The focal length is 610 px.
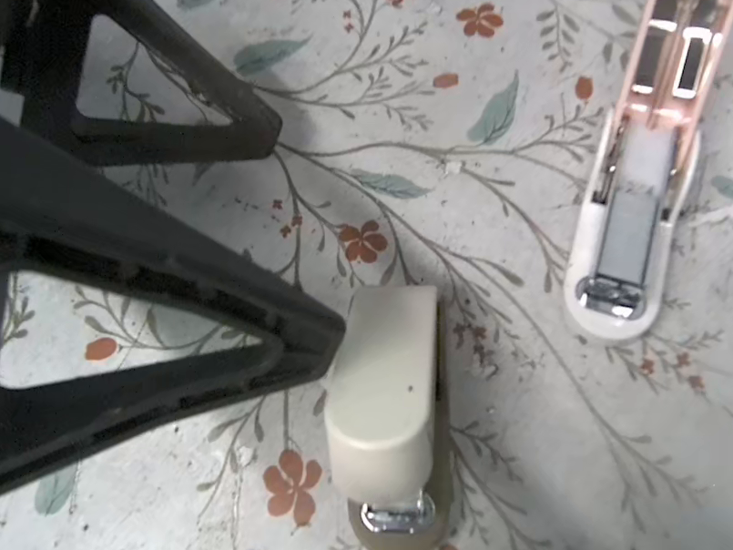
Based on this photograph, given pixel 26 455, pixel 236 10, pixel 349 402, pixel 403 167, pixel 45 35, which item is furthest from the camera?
pixel 236 10

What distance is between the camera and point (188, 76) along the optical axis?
0.594 feet

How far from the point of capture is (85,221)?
8.5cm

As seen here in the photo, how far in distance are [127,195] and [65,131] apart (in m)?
0.11

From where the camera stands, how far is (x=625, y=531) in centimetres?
16.3

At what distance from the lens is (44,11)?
165 mm

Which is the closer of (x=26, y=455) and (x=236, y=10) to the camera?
(x=26, y=455)

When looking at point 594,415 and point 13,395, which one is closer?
point 13,395

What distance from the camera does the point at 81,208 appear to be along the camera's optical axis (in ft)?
0.29

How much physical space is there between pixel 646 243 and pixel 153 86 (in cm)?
19.0

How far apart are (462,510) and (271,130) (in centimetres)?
12.1

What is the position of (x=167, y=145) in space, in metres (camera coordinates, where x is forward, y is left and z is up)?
(0.191, 0.061, 0.038)

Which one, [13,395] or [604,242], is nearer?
[13,395]

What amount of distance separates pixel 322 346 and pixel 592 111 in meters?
0.14

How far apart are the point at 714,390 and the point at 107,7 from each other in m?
0.20

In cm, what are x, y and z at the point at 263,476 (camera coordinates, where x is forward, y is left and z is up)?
(18.3, 3.0, -5.4)

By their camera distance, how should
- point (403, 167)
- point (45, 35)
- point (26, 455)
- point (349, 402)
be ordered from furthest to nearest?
point (403, 167)
point (45, 35)
point (349, 402)
point (26, 455)

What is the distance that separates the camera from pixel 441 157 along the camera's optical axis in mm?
212

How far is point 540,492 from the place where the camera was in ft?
0.56

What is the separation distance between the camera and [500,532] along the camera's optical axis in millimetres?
168

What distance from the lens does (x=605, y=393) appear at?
17.6 cm

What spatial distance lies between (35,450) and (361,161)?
13.8 cm

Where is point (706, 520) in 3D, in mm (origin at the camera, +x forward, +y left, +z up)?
(160, -89, -60)
